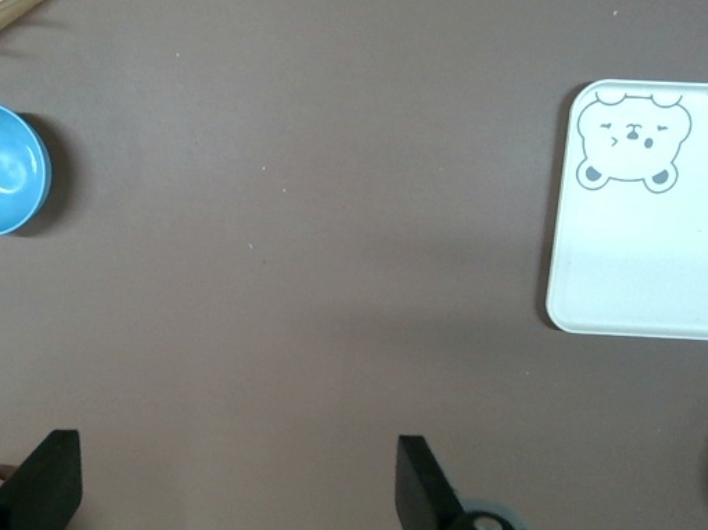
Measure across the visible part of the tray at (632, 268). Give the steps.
Actual size ≈ 26.8 cm
Edges: (629, 334), (641, 82)
Apparent size = √((641 - 629)² + (334 - 82)²) = 252 px
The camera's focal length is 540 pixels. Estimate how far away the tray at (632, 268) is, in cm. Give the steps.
Depth = focal length × actual size / apparent size = 540 × 26.8 / 252 = 57.4 cm
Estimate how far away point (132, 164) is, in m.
0.587
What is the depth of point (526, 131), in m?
0.564
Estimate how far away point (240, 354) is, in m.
0.614
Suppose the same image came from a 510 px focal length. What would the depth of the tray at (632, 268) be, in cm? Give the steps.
Depth = focal length × actual size / apparent size = 510 × 26.8 / 252 = 54.2 cm
